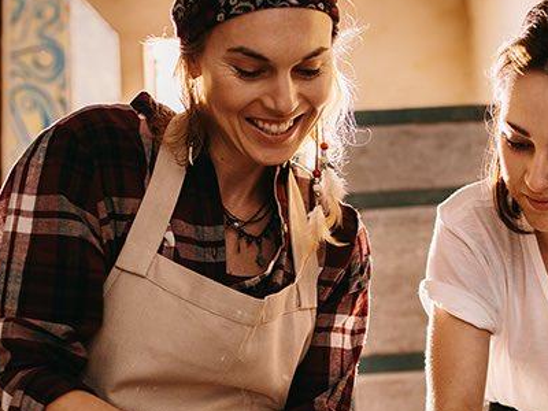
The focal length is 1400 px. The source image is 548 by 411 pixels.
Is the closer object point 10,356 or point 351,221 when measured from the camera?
point 10,356

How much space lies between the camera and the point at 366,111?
378cm

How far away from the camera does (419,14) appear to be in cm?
704

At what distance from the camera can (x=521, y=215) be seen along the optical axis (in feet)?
6.79

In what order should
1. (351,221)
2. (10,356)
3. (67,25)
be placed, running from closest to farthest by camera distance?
1. (10,356)
2. (351,221)
3. (67,25)

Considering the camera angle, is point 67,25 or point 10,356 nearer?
point 10,356

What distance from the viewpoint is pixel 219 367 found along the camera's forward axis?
1.75 metres

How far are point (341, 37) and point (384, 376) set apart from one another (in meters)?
1.96

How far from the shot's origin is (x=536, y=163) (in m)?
1.90

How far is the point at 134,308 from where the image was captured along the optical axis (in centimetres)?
170

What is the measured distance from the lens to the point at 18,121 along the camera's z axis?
567 centimetres

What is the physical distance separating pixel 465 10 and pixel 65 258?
18.4 feet

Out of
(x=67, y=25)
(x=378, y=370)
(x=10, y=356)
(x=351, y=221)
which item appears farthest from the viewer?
(x=67, y=25)

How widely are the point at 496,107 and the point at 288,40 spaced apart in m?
0.50

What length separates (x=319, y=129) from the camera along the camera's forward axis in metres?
1.84

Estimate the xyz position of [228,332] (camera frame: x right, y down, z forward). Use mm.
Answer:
(-57, 157, 1738)

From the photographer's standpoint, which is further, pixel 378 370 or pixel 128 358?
pixel 378 370

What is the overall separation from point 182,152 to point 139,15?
5.30m

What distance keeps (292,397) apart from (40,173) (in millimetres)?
480

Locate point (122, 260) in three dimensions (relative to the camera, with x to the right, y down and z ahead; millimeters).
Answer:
(-182, 67, 1690)

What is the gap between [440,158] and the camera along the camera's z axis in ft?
12.5

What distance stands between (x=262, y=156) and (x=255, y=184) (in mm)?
137

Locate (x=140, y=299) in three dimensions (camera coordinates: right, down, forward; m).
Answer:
(-0.16, 0.11, 1.70)
